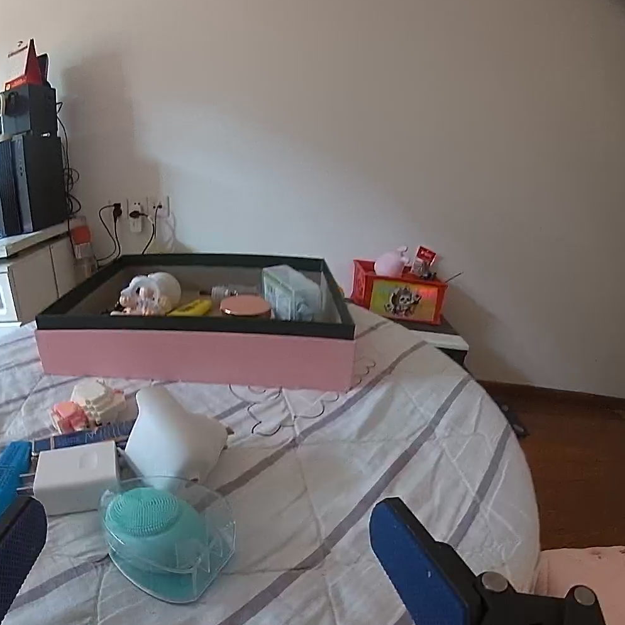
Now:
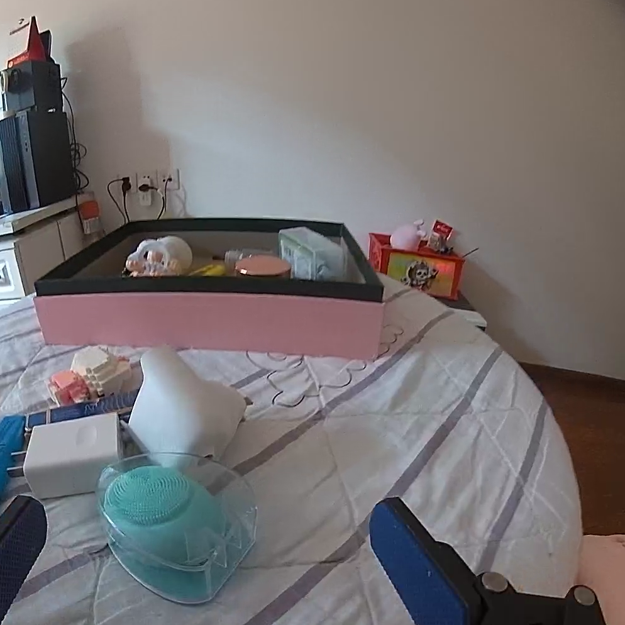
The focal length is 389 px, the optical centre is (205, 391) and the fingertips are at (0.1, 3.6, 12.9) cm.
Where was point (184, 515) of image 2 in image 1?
[174, 529]
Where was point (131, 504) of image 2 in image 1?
[129, 519]
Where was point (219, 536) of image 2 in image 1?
[203, 545]
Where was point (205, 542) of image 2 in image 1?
[192, 551]
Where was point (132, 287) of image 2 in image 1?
[125, 325]
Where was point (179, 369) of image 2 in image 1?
[169, 403]
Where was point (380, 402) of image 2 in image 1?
[348, 430]
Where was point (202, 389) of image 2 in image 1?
[189, 422]
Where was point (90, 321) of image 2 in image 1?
[86, 354]
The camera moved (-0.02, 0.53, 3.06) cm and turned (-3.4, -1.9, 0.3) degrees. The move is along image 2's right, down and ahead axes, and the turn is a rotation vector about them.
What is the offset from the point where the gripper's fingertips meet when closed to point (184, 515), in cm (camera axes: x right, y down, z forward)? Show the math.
Match in image 1: (174, 529)
Lens distortion: too large to triangulate
Depth by eye ≈ 14.3 cm
Right of the camera = (x - centre x) · depth / focal length = (184 - 205) · 14.3 / 389 = -0.8 cm
Down from the camera = (y - centre y) · depth / focal length = (515 - 391) · 14.3 / 389 = 4.6 cm
From the fingertips = (right, down, depth) - fingertips = (-0.8, 4.6, 14.3) - (0.1, 3.6, 12.9) = (-0.9, 1.0, 1.4) cm
Between the fingers? maybe
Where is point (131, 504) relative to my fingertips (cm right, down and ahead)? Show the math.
Match in image 1: (129, 519)
Lens distortion: small
Corrected for the turn = (129, 519) rotated by (3.4, 1.9, -0.3) degrees = (144, 494)
Shift in x = 144 - 131 = 13 px
Pixels from centre = 144 - 205 = -61 px
Depth = (focal length · move right - pixels from centre · move ahead) / shift = (389 · (-0.02) - (-61) · 3.06) / 13 = (-7.78 - (-186.66)) / 13 = 178.88 / 13 = 13.8 cm
Right of the camera ≈ -2.7 cm
Down from the camera ≈ 4.2 cm
From the fingertips = (right, down, depth) - fingertips = (-2.7, 4.2, 13.8) - (0.1, 3.6, 12.9) = (-2.8, 0.6, 0.9) cm
Between the fingers? maybe
